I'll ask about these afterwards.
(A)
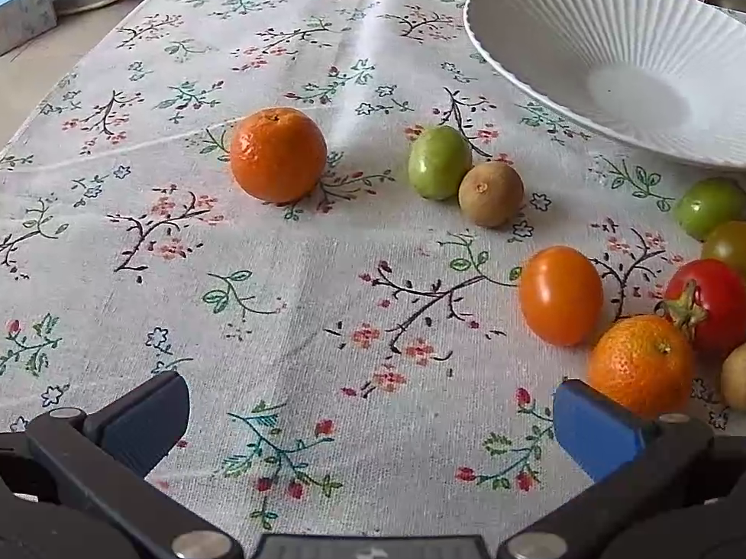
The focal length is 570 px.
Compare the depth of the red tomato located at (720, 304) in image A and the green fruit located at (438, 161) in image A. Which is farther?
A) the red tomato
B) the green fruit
B)
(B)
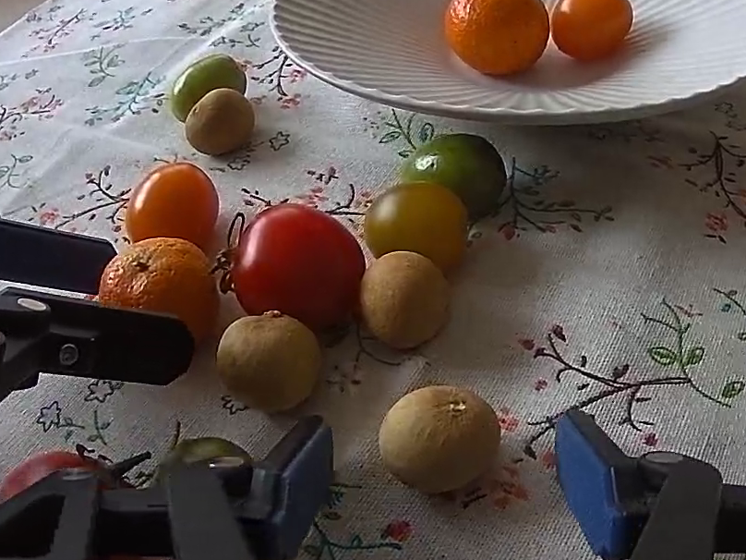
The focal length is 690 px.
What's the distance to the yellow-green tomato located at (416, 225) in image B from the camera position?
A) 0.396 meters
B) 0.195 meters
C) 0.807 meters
B)
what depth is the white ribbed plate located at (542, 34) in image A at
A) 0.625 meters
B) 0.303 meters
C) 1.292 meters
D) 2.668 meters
B)
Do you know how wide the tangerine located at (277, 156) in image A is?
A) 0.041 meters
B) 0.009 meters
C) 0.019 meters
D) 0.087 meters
A)
